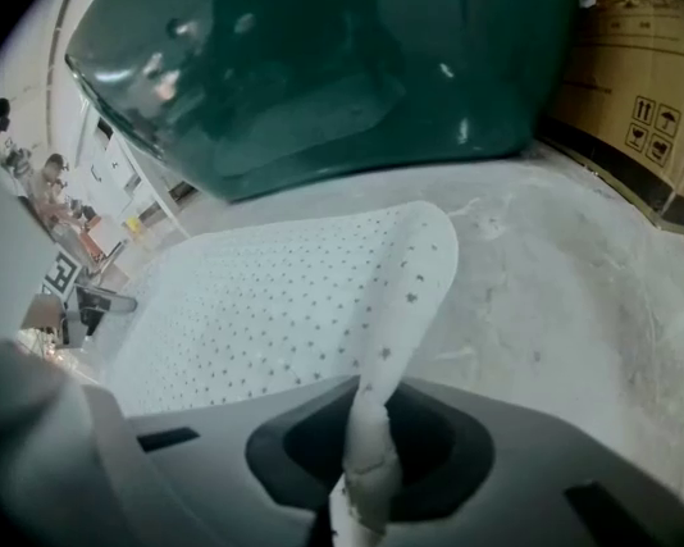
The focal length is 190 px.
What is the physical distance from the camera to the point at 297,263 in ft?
0.663

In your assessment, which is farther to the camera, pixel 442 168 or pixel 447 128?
pixel 442 168

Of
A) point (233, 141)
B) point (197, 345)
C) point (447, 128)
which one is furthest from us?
point (233, 141)

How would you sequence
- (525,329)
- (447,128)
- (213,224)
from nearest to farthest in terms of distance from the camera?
(525,329) → (447,128) → (213,224)

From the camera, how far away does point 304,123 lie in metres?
0.265

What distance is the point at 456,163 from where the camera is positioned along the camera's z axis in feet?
0.899

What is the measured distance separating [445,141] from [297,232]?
0.872 feet

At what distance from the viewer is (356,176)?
0.330 metres

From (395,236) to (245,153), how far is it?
1.111ft

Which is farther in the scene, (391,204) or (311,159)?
(311,159)

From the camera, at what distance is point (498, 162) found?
9.80 inches

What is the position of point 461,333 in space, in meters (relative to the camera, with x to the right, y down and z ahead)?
(0.075, 0.038, 0.104)

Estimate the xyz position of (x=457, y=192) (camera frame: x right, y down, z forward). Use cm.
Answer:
(14.8, -10.8, 21.5)

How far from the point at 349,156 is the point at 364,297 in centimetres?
26.7

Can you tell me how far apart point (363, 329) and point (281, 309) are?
7.6cm

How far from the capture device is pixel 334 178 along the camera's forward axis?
1.142ft

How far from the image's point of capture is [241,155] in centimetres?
32.6

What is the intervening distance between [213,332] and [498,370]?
239 millimetres

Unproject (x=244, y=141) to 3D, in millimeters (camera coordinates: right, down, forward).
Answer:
(-182, -235, 301)

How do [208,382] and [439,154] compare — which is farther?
[439,154]

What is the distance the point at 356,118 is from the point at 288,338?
0.305 meters

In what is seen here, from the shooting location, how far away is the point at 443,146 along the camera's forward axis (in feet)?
0.829

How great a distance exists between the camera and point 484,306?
0.110 meters
